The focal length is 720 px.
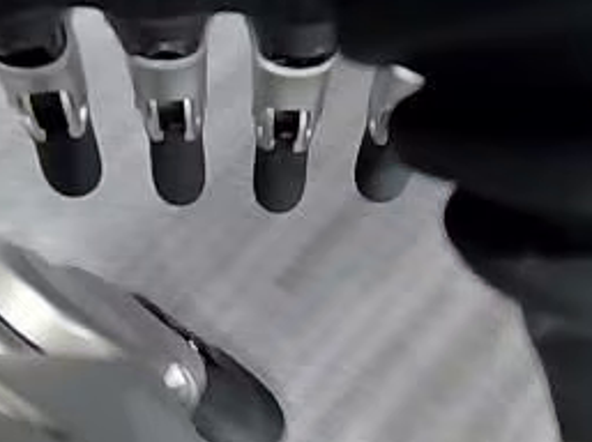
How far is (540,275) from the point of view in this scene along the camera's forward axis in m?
0.08

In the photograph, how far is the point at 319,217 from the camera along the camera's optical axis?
0.64 metres

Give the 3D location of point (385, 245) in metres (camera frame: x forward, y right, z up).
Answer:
(0.660, 0.082, -0.023)

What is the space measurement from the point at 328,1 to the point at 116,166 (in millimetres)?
534

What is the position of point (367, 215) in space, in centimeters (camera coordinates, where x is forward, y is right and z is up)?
(65.7, 6.5, 0.4)

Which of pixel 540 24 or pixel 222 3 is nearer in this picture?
pixel 540 24

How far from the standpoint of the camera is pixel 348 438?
0.64 metres

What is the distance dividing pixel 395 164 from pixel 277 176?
0.05 metres

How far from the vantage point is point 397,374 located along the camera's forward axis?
65.4 cm

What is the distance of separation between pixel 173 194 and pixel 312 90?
10.6 centimetres

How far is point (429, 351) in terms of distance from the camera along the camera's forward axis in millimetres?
664

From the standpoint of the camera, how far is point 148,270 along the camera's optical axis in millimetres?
601

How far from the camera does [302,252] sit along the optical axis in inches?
25.11

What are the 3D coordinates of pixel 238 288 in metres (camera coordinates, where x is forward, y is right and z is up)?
(0.620, -0.050, -0.060)

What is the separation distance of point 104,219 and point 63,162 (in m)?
0.40

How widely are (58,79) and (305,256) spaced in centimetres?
47.5

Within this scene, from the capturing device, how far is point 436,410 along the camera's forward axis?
66.2 centimetres

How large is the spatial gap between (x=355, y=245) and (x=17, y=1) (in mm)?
545

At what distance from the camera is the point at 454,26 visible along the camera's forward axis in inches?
2.92
